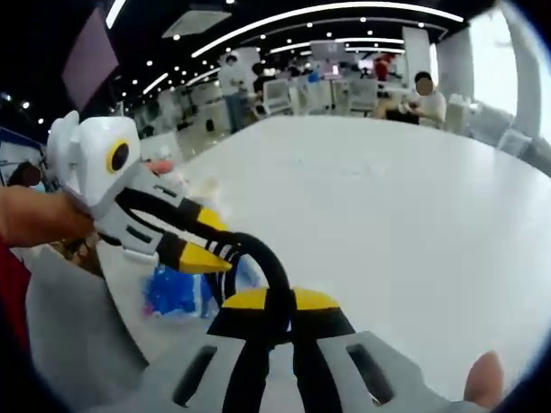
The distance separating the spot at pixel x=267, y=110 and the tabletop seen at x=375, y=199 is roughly 2799 mm.
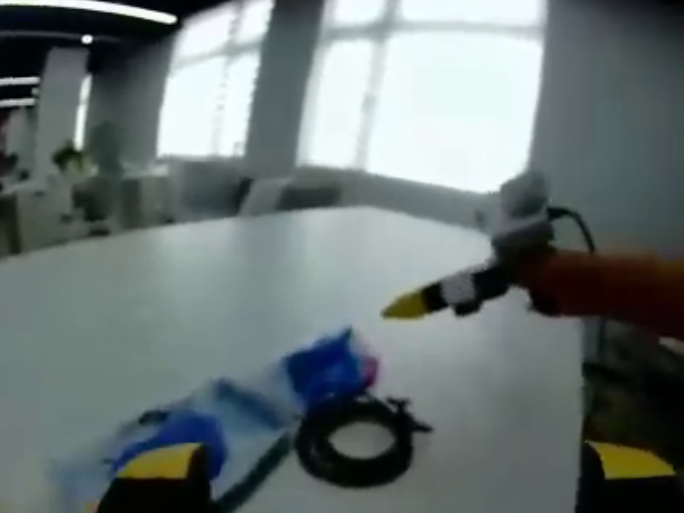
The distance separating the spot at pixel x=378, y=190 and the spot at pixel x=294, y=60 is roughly 1416 mm.
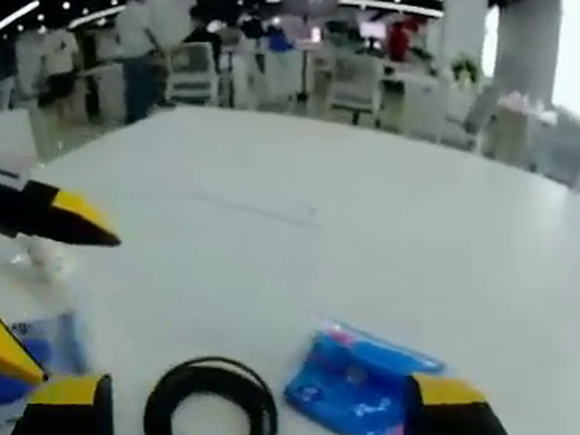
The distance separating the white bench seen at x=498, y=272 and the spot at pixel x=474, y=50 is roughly 5449 mm.
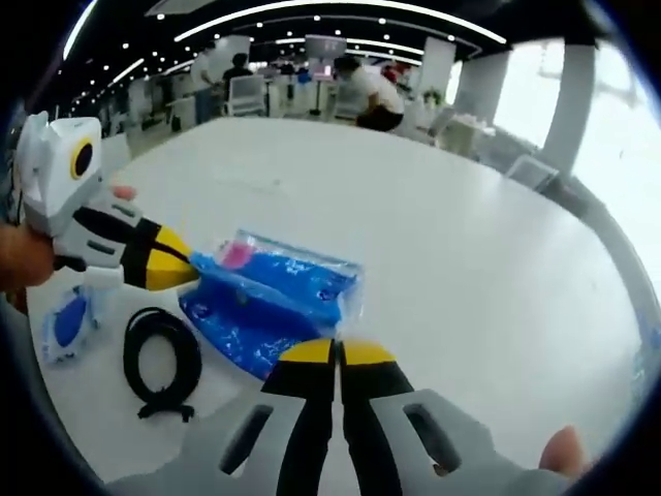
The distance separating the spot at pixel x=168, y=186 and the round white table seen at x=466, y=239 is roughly 627 mm.
